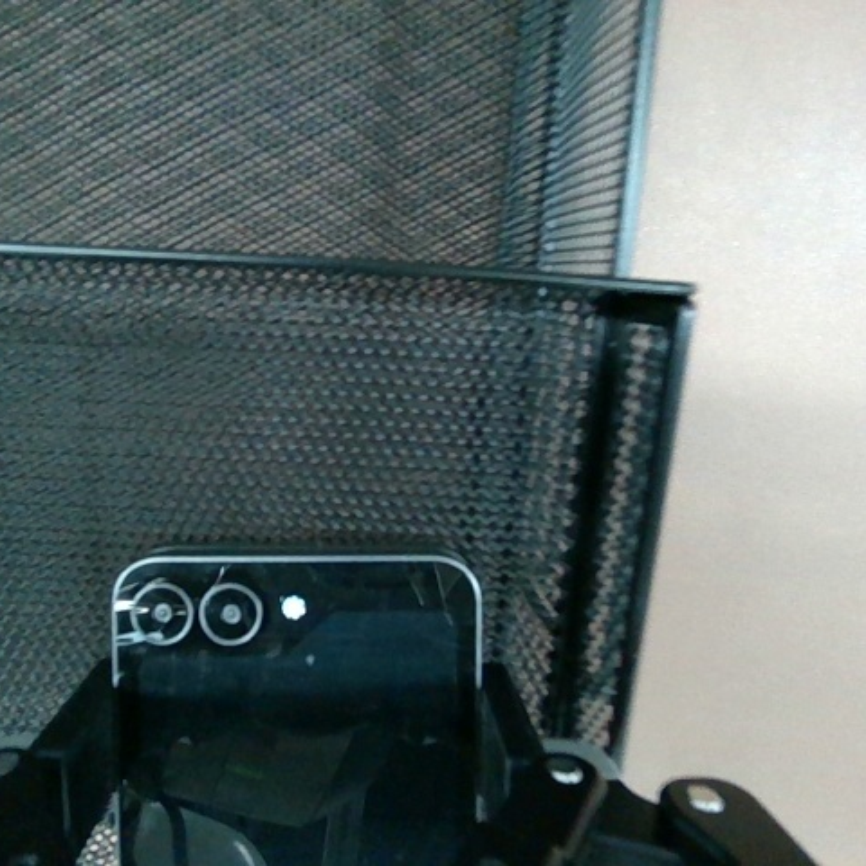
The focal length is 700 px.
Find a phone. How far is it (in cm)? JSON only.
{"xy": [296, 690], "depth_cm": 13.9}
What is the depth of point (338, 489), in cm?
27.5
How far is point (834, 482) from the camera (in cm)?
28.1
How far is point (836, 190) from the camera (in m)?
0.26
